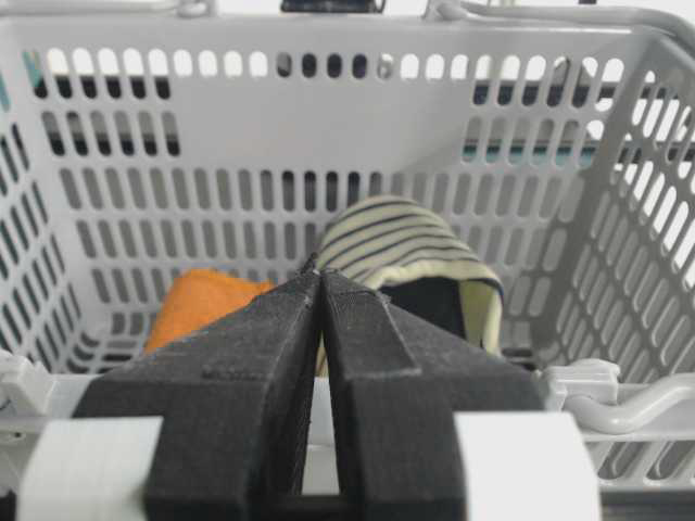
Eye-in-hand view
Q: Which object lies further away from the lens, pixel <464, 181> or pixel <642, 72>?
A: Pixel <464, 181>.
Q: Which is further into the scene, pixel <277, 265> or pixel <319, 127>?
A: Pixel <277, 265>.
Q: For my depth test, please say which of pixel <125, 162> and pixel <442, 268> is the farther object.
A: Pixel <125, 162>.
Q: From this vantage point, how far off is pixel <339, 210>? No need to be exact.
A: 516 mm.
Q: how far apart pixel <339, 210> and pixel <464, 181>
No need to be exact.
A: 95 mm.
